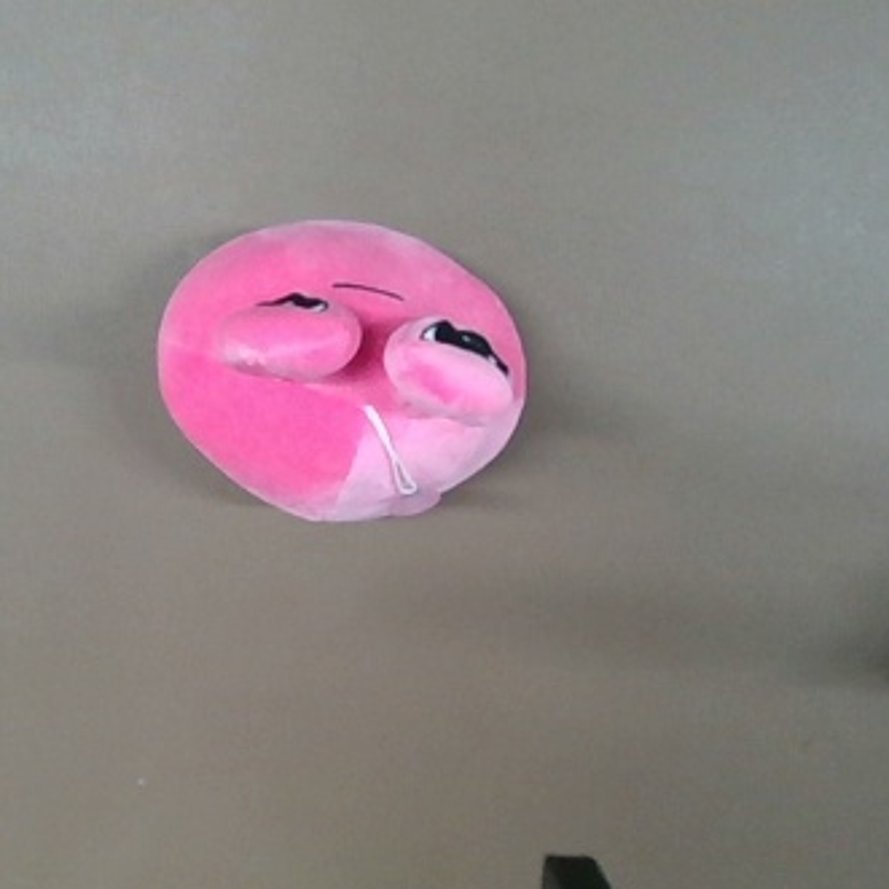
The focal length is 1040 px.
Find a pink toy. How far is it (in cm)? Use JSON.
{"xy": [342, 369], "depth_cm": 45.9}
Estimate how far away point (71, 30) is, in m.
0.56
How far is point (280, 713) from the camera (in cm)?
65.4
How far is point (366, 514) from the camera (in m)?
0.53
